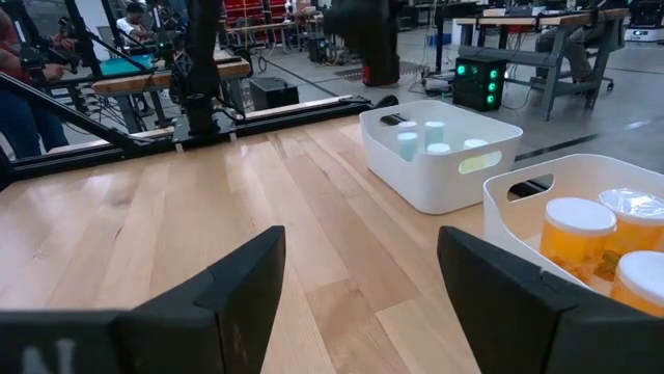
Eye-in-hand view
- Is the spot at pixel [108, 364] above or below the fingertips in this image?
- Below
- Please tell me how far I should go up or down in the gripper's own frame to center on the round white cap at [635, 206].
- 1.9 inches down
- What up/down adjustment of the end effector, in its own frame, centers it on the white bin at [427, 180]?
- 2.6 inches down
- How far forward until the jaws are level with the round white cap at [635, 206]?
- About 5.7 inches
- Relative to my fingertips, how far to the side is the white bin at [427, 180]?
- 3.8 inches to the right
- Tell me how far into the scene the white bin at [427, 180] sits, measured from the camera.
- About 14.7 inches
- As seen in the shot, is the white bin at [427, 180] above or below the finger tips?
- Above
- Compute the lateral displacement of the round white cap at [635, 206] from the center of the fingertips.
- 9.0 inches to the right
